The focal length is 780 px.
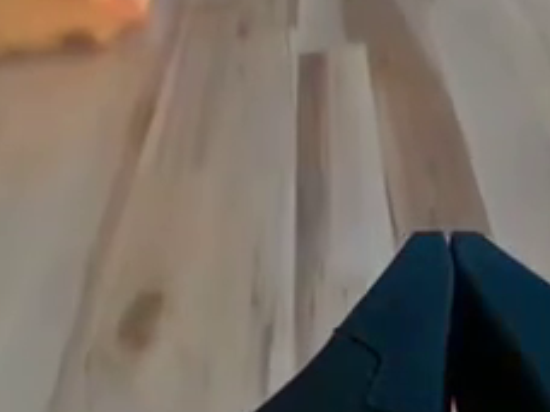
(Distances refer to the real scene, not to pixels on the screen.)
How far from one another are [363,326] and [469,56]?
16.48 inches

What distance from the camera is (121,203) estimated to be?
0.418m

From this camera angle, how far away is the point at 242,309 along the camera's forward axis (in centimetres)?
33.8

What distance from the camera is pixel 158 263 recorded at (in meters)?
0.373

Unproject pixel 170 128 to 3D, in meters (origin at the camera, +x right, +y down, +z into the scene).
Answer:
(-0.059, -0.046, 0.468)

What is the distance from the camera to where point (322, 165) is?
408 mm

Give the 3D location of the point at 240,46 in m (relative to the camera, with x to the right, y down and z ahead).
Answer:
(-0.022, -0.109, 0.536)

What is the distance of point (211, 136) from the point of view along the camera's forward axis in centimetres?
45.2

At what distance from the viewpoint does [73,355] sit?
1.110 feet

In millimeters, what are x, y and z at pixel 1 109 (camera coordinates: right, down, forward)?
(-175, -64, 531)

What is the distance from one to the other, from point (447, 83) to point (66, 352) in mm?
250

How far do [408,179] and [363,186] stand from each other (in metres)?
0.023

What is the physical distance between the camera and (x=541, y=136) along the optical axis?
387 millimetres

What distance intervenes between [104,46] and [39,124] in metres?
0.102

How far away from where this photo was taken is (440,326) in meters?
0.076

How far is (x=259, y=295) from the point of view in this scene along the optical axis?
34.2cm
